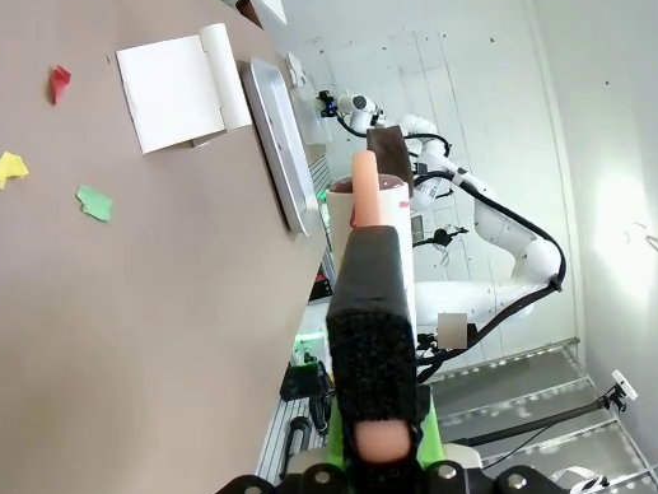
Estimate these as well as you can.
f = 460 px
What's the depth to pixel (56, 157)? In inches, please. 10.7 in
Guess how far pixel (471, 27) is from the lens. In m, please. 3.478 m
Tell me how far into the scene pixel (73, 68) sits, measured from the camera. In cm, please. 30.1 cm
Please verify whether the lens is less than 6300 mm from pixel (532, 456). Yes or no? yes
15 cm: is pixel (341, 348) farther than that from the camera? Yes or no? no
